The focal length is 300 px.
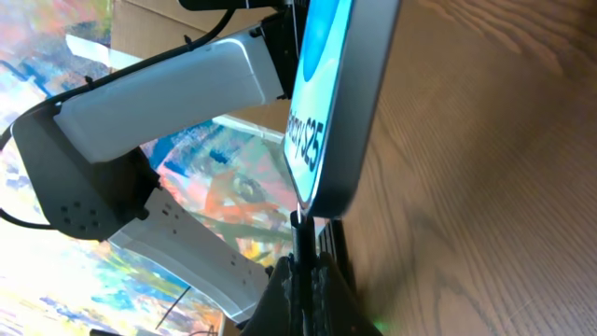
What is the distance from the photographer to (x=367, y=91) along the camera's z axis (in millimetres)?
51

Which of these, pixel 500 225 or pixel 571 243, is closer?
pixel 571 243

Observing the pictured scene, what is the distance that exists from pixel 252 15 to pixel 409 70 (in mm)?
392

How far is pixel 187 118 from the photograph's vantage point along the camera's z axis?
0.263 metres

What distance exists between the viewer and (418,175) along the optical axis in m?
0.418

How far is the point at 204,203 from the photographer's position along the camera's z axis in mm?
1113

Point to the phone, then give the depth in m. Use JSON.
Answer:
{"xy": [331, 112], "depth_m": 0.052}

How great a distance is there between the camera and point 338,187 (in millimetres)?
55

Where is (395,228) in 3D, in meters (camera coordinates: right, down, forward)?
(0.143, 0.088, 0.431)

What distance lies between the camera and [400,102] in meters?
0.525

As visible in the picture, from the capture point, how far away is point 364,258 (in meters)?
0.487

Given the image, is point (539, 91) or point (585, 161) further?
point (539, 91)

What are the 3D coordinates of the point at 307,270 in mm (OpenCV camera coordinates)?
(3, 29, 85)

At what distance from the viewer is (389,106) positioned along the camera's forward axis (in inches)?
22.16

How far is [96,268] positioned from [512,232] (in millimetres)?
1628

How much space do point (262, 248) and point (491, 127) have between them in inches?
42.76

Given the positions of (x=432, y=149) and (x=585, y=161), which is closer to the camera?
(x=585, y=161)

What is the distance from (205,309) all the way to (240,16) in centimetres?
147.9
